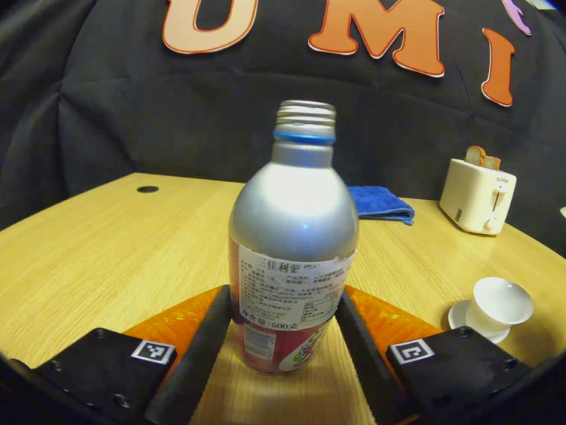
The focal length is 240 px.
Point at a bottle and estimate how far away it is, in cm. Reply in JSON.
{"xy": [293, 238], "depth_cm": 8.8}
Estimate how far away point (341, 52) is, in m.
0.469
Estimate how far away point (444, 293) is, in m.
0.237
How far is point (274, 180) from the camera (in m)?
0.097
